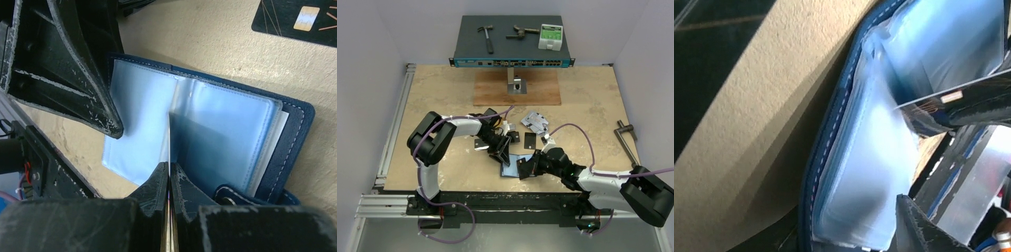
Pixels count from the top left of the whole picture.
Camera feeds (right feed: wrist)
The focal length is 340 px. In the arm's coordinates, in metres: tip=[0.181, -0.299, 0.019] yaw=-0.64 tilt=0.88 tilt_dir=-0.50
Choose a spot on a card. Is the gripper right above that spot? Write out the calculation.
Card: at (935, 103)
Where the gripper would land: (858, 199)
Error right in the picture ≈ 0.045 m
Error up in the picture ≈ 0.030 m
Picture right, in the arm's axes = (cos(yaw), sin(yaw)) = (cos(-0.64), sin(-0.64)) = (0.802, -0.597)
Picture up, in the arm's axes = (-sin(yaw), cos(yaw)) = (0.597, 0.802)
Move = error right × picture right + error up × picture up = 0.045 × (0.802, -0.597) + 0.030 × (0.597, 0.802) = (0.054, -0.003) m
Target = tip + move = (0.181, -0.299) + (0.054, -0.003) = (0.235, -0.302) m
Length of the move = √(0.054² + (-0.003)²) = 0.054 m
Lined up (within 0.02 m)? 0.054 ≥ 0.02, so no
